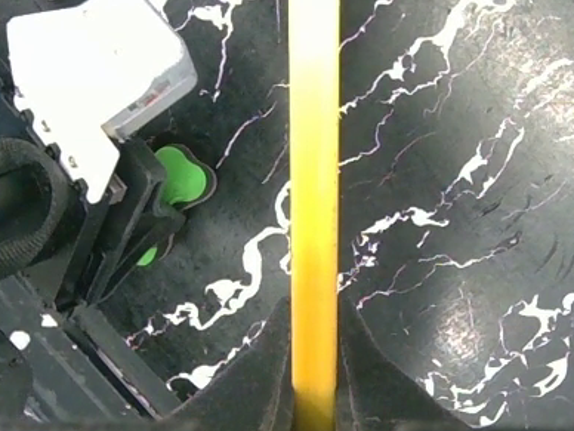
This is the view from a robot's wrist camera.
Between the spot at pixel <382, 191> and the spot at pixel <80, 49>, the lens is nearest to the spot at pixel <80, 49>.
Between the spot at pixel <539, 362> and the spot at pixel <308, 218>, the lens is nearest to the spot at pixel <308, 218>.
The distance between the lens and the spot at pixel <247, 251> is 15.3 in.
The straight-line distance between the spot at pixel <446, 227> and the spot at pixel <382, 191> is 1.6 in.
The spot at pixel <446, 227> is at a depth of 13.9 in.
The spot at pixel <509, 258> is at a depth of 13.6 in.
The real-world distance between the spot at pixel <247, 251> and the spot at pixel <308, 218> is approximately 12.0 in.
